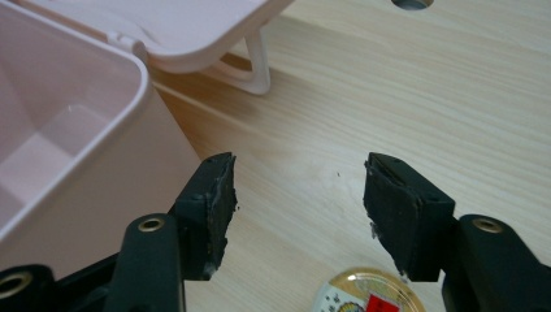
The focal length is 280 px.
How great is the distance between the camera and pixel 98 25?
0.175 m

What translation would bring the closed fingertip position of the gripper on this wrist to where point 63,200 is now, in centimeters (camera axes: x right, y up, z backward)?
(-9.7, -1.2, -0.4)

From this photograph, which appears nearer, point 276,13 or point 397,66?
point 276,13

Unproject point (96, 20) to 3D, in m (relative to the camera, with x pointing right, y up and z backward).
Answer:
(-0.120, 0.091, -0.188)

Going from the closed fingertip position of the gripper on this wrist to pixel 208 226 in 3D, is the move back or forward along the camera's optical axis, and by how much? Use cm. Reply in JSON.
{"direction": "back", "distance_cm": 3.9}

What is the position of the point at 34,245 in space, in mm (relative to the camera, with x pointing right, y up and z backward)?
(-97, -36, -113)

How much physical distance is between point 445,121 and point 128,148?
0.254 m

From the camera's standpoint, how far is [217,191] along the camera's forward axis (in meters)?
0.079

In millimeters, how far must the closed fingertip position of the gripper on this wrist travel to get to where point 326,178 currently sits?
131

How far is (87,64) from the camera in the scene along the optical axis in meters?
0.188

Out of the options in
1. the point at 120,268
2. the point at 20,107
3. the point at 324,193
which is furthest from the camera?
the point at 20,107

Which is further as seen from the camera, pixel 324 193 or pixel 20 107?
pixel 20 107

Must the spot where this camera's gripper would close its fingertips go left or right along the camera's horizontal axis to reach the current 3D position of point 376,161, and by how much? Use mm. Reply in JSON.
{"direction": "right", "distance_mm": 25}

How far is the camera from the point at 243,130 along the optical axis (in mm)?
271

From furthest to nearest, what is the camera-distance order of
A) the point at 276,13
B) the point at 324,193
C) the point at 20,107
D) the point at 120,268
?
the point at 20,107, the point at 324,193, the point at 276,13, the point at 120,268

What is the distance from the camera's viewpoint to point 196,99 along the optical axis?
29.5 centimetres

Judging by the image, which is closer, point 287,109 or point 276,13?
point 276,13

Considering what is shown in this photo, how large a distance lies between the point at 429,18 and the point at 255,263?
1.062 ft

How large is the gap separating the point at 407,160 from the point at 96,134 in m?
0.296

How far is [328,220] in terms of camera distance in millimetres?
221

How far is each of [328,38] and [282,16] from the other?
70mm

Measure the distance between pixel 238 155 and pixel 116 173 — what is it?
0.129 metres

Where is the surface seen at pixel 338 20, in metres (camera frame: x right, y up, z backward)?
(0.076, 0.161, -0.335)

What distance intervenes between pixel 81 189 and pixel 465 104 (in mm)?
301

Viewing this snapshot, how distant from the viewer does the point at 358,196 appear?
0.228 meters

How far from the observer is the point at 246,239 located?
0.220 metres

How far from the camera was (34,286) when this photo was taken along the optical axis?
54 mm
